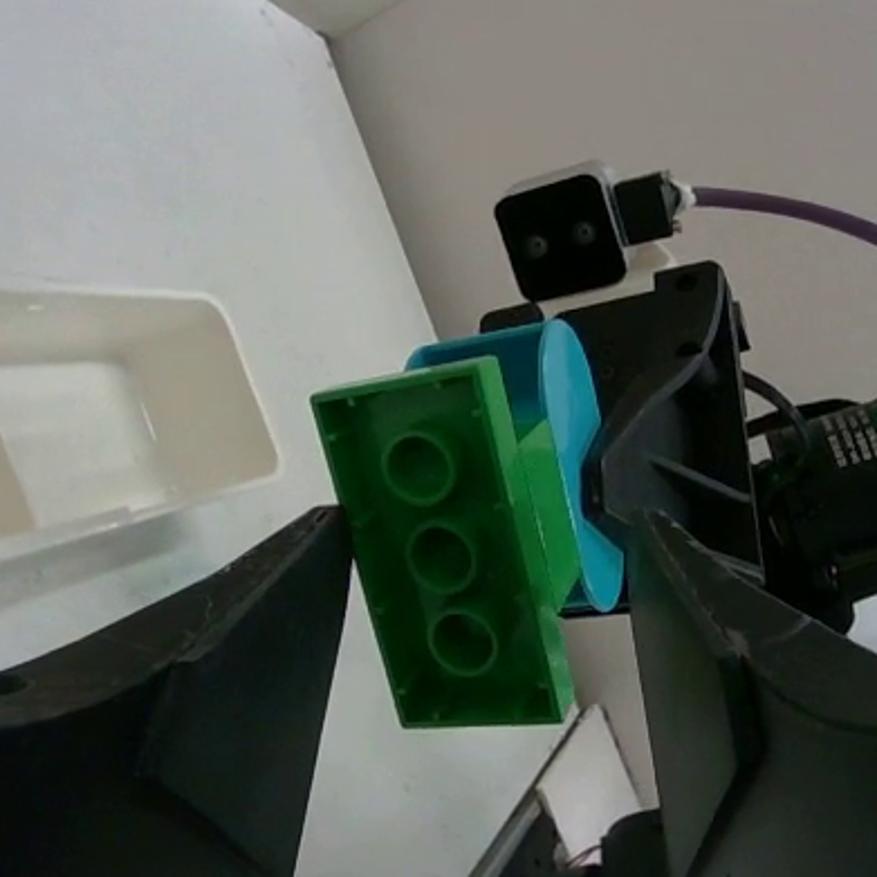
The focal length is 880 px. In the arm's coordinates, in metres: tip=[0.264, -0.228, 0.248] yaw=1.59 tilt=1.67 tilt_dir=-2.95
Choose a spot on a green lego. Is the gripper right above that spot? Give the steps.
Green lego: pixel (451, 508)
Where the gripper would land: (499, 525)
Gap right in the picture ≈ -0.006 m
Gap up in the picture ≈ 0.001 m
Picture right, in the arm's axes = (cos(yaw), sin(yaw)) = (cos(1.59), sin(1.59)) = (-0.019, 1.000)
Picture up, in the arm's axes = (-sin(yaw), cos(yaw)) = (-1.000, -0.019)
Move = gap right × picture right + gap up × picture up = -0.006 × (-0.019, 1.000) + 0.001 × (-1.000, -0.019) = (-0.001, -0.006) m
New position = tip + move = (0.264, -0.228) + (-0.001, -0.006) = (0.263, -0.234) m
Length of the move = √((-0.001)² + (-0.006)²) = 0.006 m
Lined up (within 0.02 m)? 0.006 < 0.02, so yes
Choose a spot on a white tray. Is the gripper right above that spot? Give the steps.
White tray: pixel (63, 460)
Where the gripper would land: (499, 525)
Gap right in the picture ≈ 0.029 m (measured parallel to the ground, though from here the point appears left of the landing spot)
Gap up in the picture ≈ 0.180 m
Picture right, in the arm's axes = (cos(yaw), sin(yaw)) = (cos(1.59), sin(1.59)) = (-0.019, 1.000)
Picture up, in the arm's axes = (-sin(yaw), cos(yaw)) = (-1.000, -0.019)
Move = gap right × picture right + gap up × picture up = 0.029 × (-0.019, 1.000) + 0.180 × (-1.000, -0.019) = (-0.181, 0.026) m
New position = tip + move = (0.264, -0.228) + (-0.181, 0.026) = (0.083, -0.202) m
Length of the move = √((-0.181)² + 0.026²) = 0.183 m
Lined up (within 0.02 m)? 0.183 ≥ 0.02, so no
